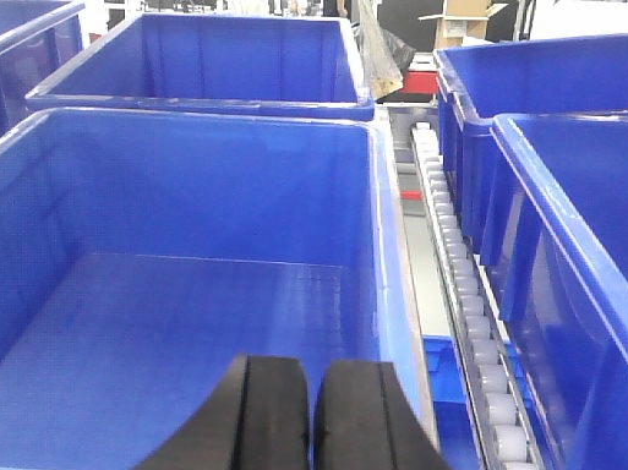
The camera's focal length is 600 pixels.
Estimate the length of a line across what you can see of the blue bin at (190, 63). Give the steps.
True size: about 34.0 cm
Opposite edges: (72, 60), (361, 69)
Size in the image = sqrt((361 - 72)^2 + (69 - 60)^2) = 289 px
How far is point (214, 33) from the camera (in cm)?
97.4
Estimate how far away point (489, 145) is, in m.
0.613
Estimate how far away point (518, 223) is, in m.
0.519
